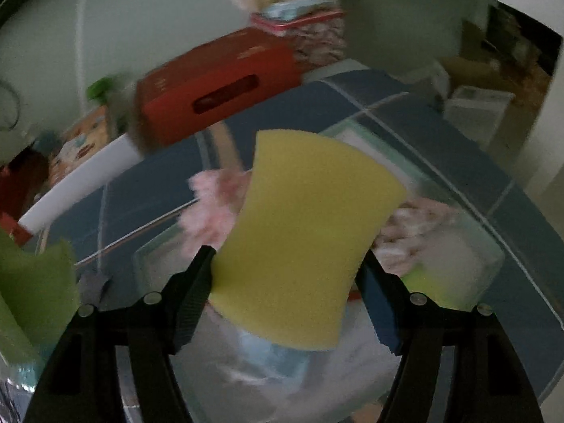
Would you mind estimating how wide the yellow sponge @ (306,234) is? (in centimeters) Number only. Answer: 5.9
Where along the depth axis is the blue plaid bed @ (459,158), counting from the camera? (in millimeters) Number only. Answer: 249
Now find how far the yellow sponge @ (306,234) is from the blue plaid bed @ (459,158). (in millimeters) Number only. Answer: 262
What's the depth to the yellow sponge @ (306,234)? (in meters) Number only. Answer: 0.101
